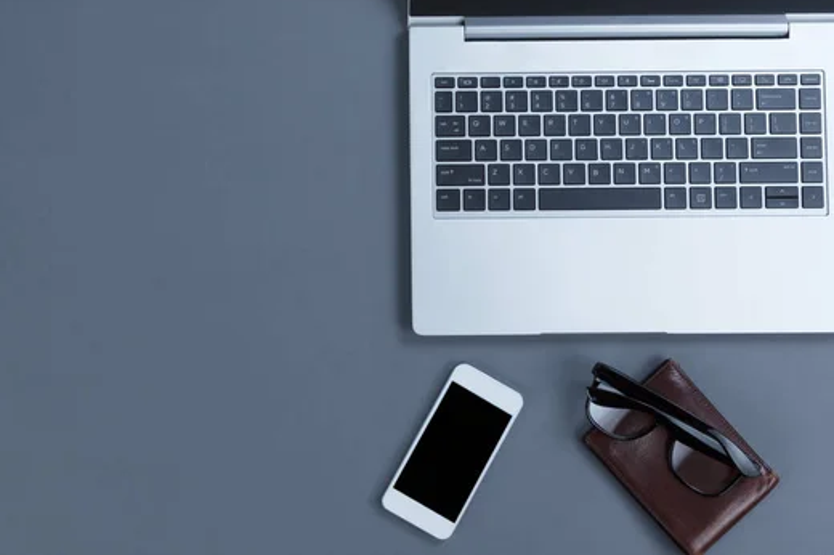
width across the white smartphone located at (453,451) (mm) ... 58
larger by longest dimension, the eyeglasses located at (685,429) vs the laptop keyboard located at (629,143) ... laptop keyboard
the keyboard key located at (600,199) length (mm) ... 88
